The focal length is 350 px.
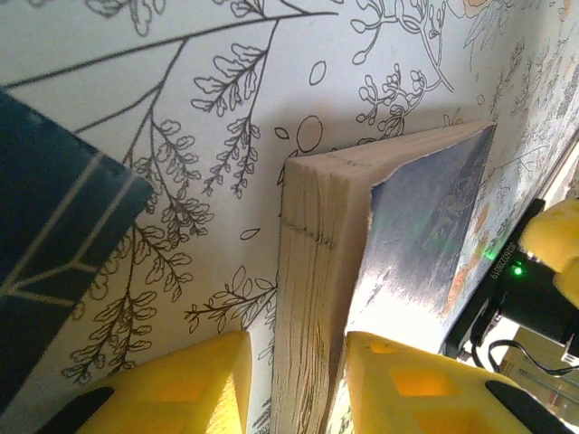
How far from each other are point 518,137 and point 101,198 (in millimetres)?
260

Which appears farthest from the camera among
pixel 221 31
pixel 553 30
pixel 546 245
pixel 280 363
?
pixel 553 30

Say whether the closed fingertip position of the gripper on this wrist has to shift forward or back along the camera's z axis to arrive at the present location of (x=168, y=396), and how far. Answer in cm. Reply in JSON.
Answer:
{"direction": "back", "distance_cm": 2.9}

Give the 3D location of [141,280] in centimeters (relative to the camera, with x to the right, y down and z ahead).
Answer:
(-2.8, 1.2, 6.6)

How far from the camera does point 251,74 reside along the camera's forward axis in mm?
68

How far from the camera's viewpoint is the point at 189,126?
2.45 inches

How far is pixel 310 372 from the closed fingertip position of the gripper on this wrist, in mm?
8

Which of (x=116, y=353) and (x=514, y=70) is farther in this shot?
(x=514, y=70)

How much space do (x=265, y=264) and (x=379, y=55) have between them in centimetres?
6.3

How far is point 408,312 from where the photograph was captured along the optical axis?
15.3 cm

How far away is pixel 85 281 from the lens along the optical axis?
52mm

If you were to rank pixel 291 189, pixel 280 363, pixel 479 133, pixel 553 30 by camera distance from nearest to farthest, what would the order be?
pixel 291 189 < pixel 280 363 < pixel 479 133 < pixel 553 30

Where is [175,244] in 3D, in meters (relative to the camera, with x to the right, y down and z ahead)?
(-0.023, 0.005, 0.069)

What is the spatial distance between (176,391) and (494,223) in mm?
269

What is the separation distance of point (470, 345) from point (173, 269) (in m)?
0.334

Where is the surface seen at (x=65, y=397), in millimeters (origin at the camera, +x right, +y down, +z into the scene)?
(-41, 32, 63)

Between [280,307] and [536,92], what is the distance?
0.232 m

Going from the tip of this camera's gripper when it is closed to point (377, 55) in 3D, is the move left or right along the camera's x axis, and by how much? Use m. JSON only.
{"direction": "right", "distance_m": 0.021}

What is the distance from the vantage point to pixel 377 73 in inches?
3.78

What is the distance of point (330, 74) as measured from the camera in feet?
0.273

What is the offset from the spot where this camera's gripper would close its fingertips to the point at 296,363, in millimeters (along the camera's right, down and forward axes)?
(-1, 7, 6)

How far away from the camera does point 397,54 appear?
10.0 cm

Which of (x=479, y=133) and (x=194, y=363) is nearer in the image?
(x=194, y=363)

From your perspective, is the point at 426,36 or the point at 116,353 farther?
the point at 426,36

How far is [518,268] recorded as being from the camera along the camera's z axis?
1.046 ft

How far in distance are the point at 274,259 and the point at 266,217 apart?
1.4cm

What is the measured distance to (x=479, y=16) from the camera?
12.8 centimetres
